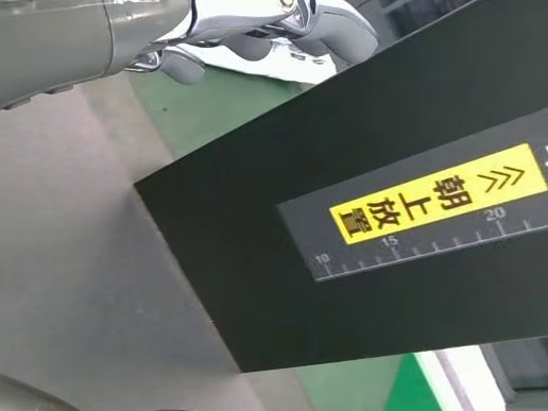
Estimate the distance from the camera to the yellow label seen at 499,178. In inches, please.
6.6 inches.
How long is the yellow label seen at 499,178 please in inches?
3.2 inches.
How wide must the gripper open to fit around the yellow label seen at 499,178 in inches?
0.7 inches.
